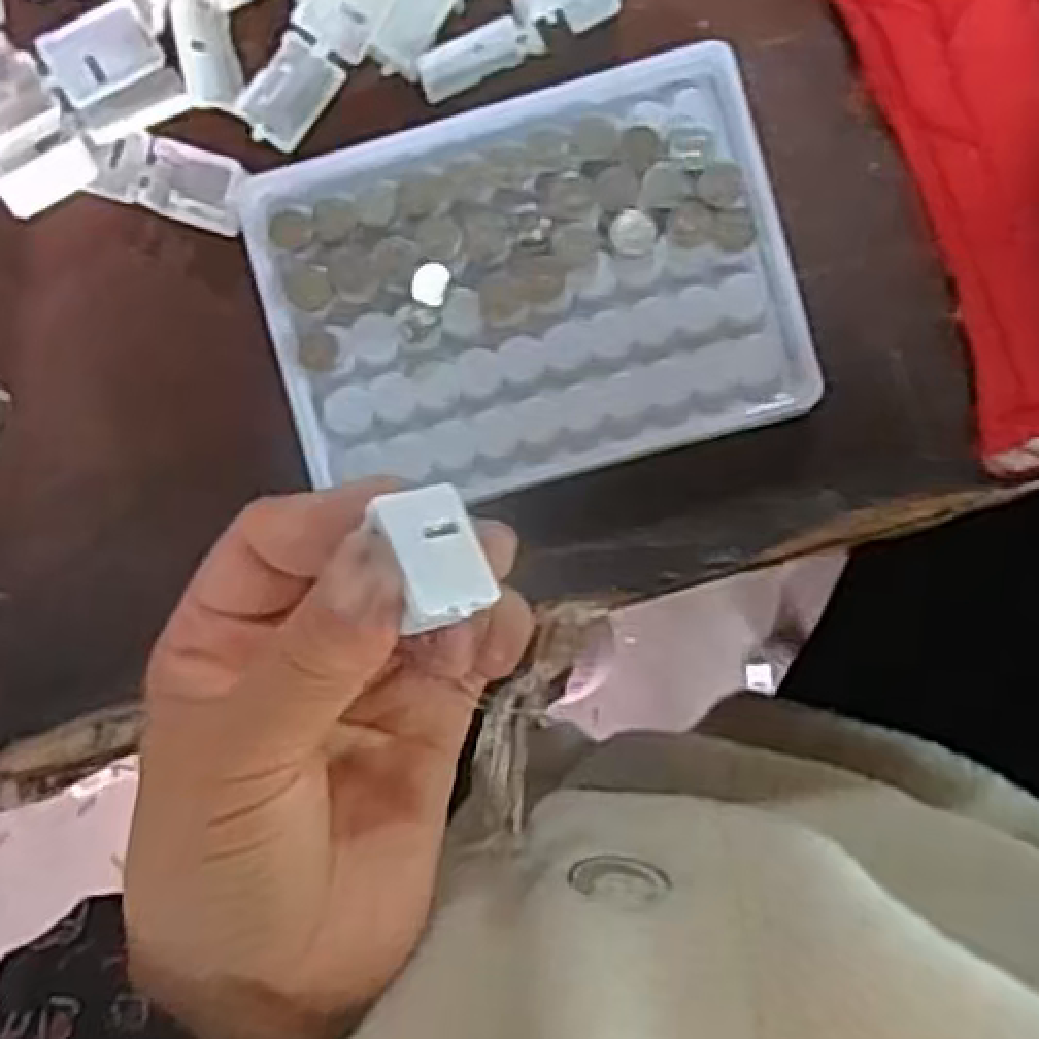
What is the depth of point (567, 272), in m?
0.324
